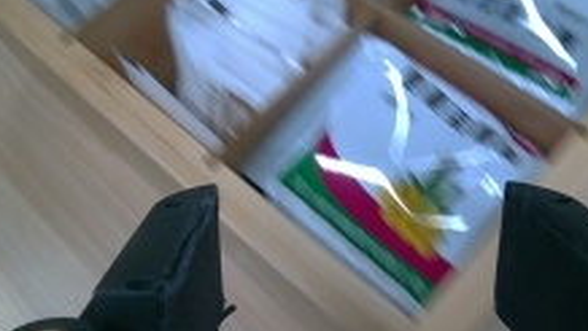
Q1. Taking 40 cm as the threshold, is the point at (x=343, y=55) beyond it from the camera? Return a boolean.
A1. False

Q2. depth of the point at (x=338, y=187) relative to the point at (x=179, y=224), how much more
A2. 7.8 cm.

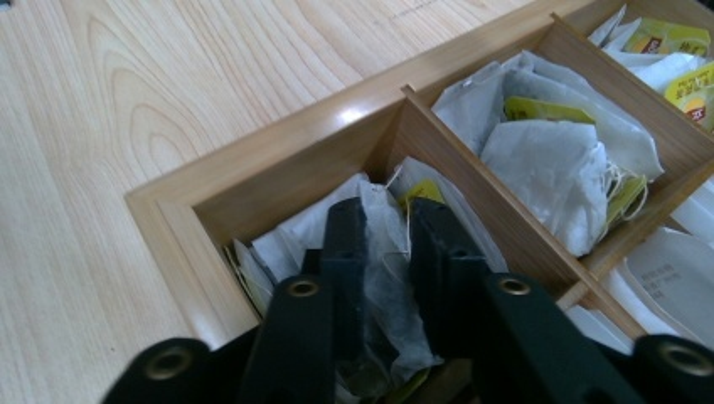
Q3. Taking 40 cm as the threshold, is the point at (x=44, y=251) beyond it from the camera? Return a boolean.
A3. False

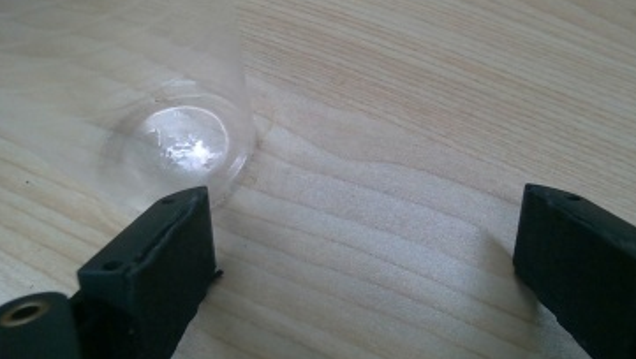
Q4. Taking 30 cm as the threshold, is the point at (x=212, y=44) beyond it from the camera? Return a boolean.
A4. False

